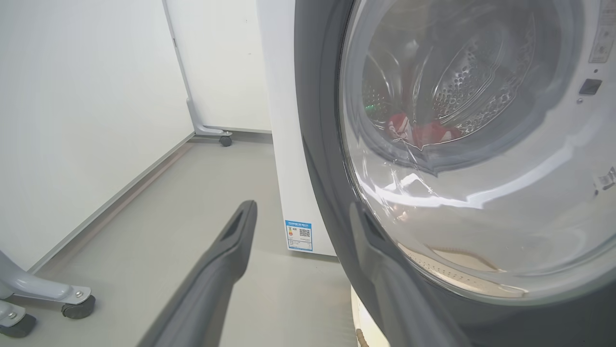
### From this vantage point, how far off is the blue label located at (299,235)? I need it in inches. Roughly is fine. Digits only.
23

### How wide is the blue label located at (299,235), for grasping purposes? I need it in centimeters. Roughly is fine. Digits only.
6

